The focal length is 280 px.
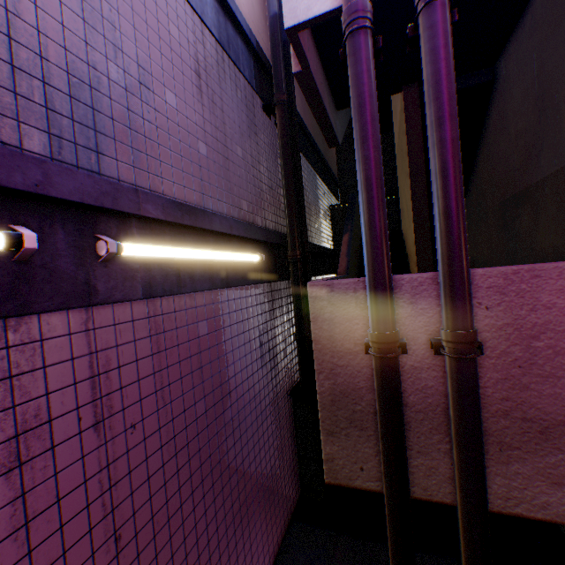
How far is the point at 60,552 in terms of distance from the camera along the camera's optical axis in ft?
4.74

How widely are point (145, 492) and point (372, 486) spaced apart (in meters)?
2.07

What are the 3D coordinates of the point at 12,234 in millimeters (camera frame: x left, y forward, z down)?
(1228, 1286, -219)

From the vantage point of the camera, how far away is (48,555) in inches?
55.0

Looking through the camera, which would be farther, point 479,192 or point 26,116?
point 479,192

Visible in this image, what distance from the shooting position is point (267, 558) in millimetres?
3512

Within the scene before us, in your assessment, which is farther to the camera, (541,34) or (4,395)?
(541,34)

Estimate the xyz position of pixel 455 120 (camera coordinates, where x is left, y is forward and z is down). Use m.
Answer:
(-1.24, 2.02, -1.16)

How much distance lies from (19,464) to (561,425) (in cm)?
354

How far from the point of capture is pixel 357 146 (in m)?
2.26

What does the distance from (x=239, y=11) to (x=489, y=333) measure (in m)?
4.87

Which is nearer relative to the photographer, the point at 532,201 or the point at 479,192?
the point at 532,201

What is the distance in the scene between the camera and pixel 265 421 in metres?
3.76

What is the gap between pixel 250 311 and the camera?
3.60 m

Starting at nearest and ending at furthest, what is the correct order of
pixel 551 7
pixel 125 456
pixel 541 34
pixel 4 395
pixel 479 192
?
pixel 4 395 < pixel 125 456 < pixel 551 7 < pixel 541 34 < pixel 479 192

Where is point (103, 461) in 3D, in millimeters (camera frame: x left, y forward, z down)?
(1070, 1690, 1070)

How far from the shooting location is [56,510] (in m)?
1.44

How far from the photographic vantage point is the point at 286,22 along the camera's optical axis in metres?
2.81

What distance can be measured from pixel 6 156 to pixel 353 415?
3.10 metres

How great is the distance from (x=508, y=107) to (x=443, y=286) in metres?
4.02

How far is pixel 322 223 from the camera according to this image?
8328 millimetres

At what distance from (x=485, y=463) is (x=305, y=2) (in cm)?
452

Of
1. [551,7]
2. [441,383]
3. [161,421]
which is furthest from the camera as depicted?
[551,7]
